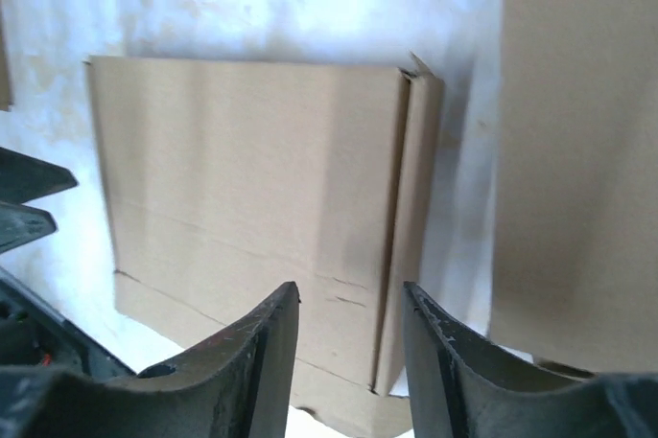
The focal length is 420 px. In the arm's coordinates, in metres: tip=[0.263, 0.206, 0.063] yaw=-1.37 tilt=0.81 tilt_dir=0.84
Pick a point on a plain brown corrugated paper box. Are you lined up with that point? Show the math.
Plain brown corrugated paper box: at (269, 157)
Where the gripper would land if lowered straight down: (375, 275)
Error right in the picture ~ -0.051 m
Error up in the picture ~ 0.044 m
Picture right, in the arm's axes = (cos(yaw), sin(yaw)) = (cos(-1.37), sin(-1.37)) = (0.199, -0.980)
Picture up, in the arm's axes = (-sin(yaw), cos(yaw)) = (0.980, 0.199)
Move = error right * picture right + error up * picture up = -0.051 * (0.199, -0.980) + 0.044 * (0.980, 0.199) = (0.033, 0.059) m
New position = tip + move = (0.263, 0.206) + (0.033, 0.059) = (0.296, 0.265) m
Distance to move = sqrt(0.033**2 + 0.059**2) = 0.068 m
Lined up (within 0.02 m)? 0.068 >= 0.02, so no
